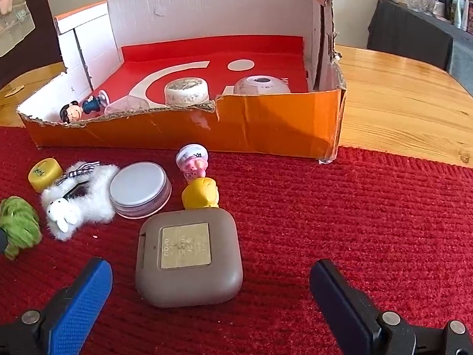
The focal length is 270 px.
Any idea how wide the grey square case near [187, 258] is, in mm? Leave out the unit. 46
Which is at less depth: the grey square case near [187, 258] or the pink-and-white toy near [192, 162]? grey square case
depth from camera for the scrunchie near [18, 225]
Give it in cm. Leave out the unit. 13.1
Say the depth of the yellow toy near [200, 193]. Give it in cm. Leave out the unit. 14.0
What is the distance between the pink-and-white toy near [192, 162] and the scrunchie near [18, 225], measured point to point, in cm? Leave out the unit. 11.5
